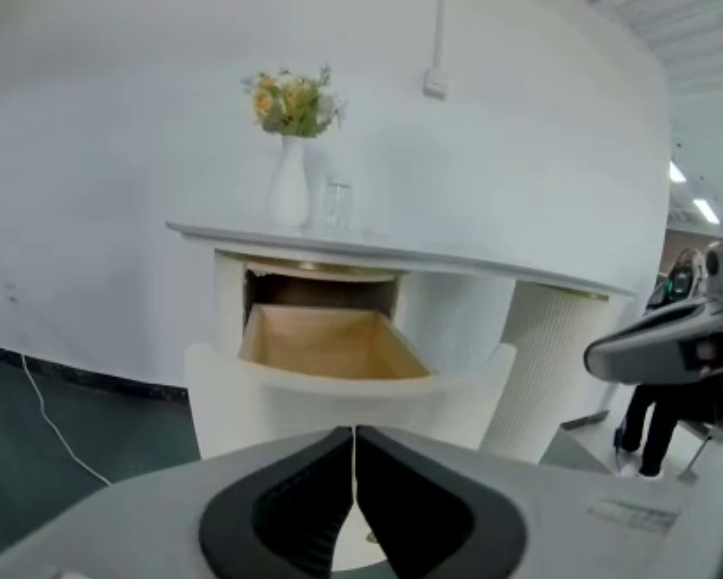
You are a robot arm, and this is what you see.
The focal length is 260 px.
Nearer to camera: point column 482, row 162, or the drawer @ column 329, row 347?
the drawer @ column 329, row 347
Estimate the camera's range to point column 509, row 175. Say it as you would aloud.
ninety-four centimetres
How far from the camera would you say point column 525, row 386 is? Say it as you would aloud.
sixty-eight centimetres
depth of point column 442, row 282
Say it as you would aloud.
one hundred centimetres
